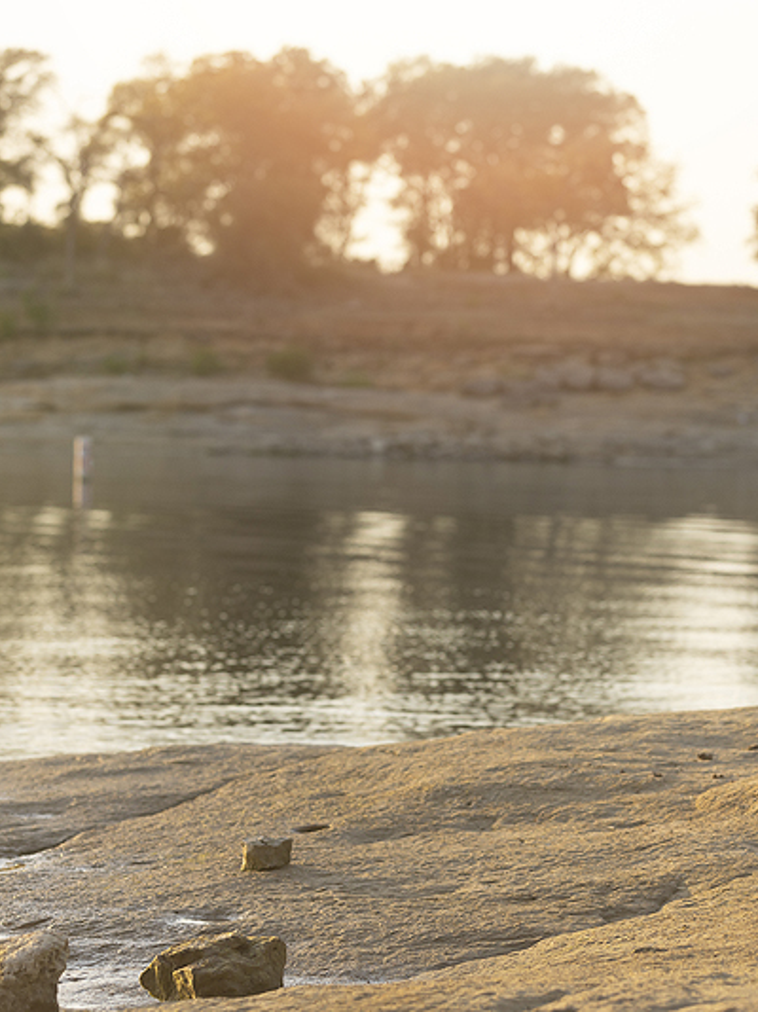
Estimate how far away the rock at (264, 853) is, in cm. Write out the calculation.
Opposite edges: (242, 855), (291, 854)
True size ≈ 17.9 cm
Size in the image = √((291 − 242)² + (855 − 854)²) = 49 px
Focal length ≈ 1480 px
Depth = focal length × true size ÷ size in the image = 1480 × 17.9 ÷ 49 = 540.7 cm
